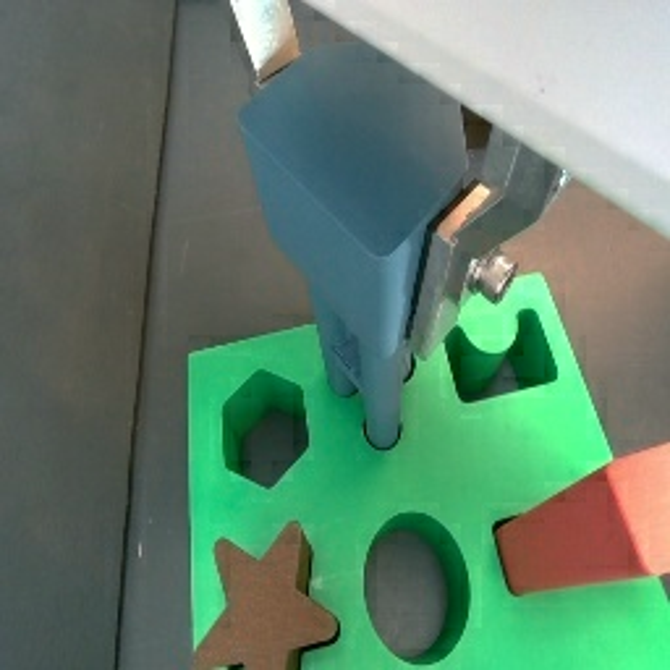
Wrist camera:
From where the picture was taken, the point at 427,498 is about 21.8 cm away.
The actual distance between the point at 74,226 and the point at 223,425 is close to 16.4 cm.
A straight line from the point at 121,386 to the point at 427,498 would be 21.2 cm long.
The actual distance between the point at 281,134 and the point at 514,289 is close to 18.9 cm.
Between the point at 281,134 and the point at 514,289, the nearer to the camera turns out to be the point at 281,134.
Along the optical axis, the point at 74,226 is offset behind the point at 134,590 by 3.9 cm.
